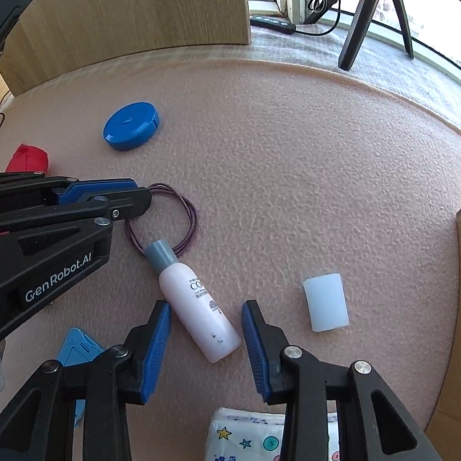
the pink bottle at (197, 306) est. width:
2.0cm
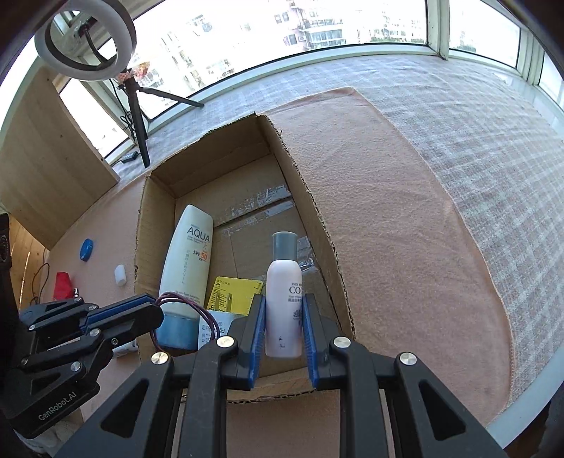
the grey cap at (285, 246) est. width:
1.4cm
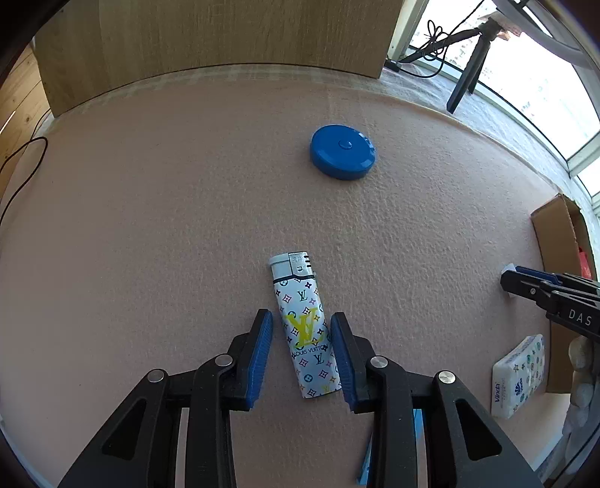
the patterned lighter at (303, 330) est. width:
2.2cm
